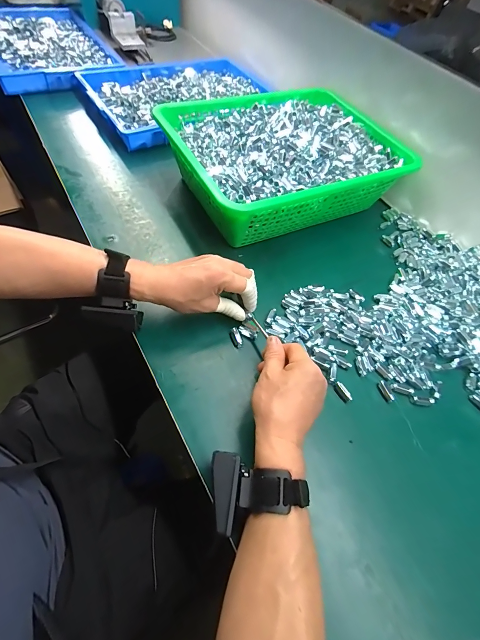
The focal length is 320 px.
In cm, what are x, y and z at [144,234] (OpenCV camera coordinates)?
(-16.0, -14.4, 52.9)

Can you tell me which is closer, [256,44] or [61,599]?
[61,599]

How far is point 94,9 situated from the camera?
0.88 m

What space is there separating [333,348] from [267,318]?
10.1cm

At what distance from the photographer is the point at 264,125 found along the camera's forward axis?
568mm

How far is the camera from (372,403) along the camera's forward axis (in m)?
0.41

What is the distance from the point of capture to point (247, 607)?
0.24 metres

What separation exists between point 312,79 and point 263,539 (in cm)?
88.7

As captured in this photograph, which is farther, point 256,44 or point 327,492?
point 256,44

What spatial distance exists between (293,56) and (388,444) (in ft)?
2.83

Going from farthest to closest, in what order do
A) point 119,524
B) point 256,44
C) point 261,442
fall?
point 256,44 → point 119,524 → point 261,442

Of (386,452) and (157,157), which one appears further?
(157,157)

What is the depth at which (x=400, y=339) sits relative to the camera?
462 mm

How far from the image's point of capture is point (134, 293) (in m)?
0.37

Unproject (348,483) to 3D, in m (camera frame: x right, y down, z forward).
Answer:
(0.121, 0.183, 0.353)

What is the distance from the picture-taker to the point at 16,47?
0.80 meters

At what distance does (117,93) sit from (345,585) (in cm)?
96.6

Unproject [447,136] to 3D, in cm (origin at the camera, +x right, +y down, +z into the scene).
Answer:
(36.1, -31.9, 54.8)

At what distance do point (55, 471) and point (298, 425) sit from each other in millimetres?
361

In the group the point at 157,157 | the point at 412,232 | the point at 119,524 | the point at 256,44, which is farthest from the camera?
the point at 256,44

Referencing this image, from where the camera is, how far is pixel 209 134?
1.859 feet

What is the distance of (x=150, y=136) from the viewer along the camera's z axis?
650 millimetres

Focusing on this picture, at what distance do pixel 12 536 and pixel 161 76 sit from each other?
97.1cm
